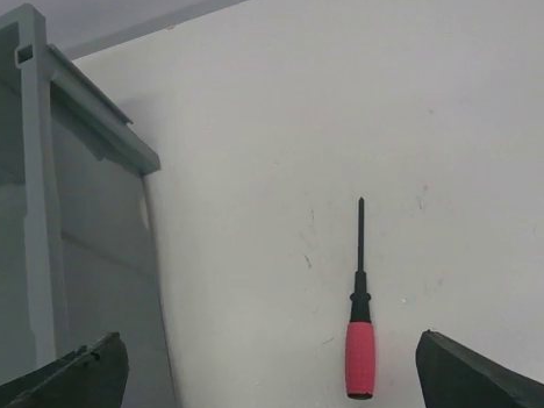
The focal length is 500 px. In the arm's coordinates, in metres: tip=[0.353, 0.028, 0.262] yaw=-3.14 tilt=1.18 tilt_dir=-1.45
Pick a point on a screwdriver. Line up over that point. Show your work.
Screwdriver: pixel (360, 335)
Going straight down, the gripper lands at: (366, 388)
Gap right in the image ≈ -0.002 m
Gap up in the image ≈ 0.038 m
Image right, in the arm's axes = (cos(yaw), sin(yaw)) = (cos(-3.14), sin(-3.14)) = (-1.000, -0.002)
Image up, in the arm's axes = (-sin(yaw), cos(yaw)) = (0.002, -1.000)
Move = gap right × image right + gap up × image up = -0.002 × (-1.000, -0.002) + 0.038 × (0.002, -1.000) = (0.002, -0.038) m
New position = tip + move = (0.353, 0.028) + (0.002, -0.038) = (0.355, -0.010) m
Distance to move = √(0.002² + (-0.038)²) = 0.038 m
Already lined up (within 0.02 m)? 0.038 ≥ 0.02, so no
